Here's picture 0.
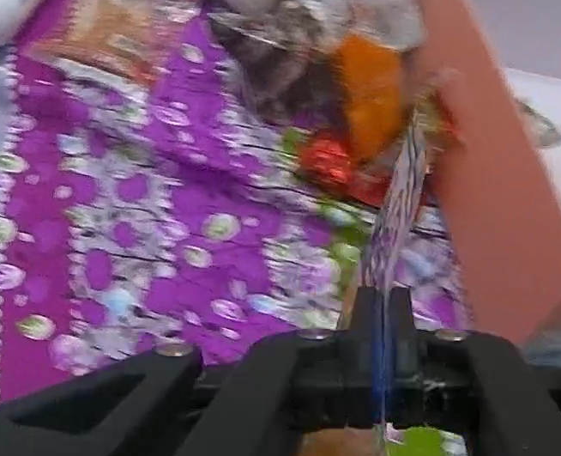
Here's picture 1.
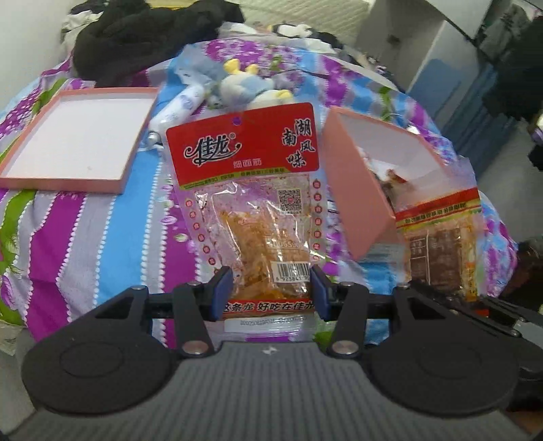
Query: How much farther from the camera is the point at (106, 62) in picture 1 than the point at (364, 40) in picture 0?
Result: 4.0 inches
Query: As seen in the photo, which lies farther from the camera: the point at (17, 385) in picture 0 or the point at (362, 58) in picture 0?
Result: the point at (362, 58) in picture 0
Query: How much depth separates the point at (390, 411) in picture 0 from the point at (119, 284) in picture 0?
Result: 10.8 inches
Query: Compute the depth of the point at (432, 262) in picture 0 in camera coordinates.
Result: 17.2 inches
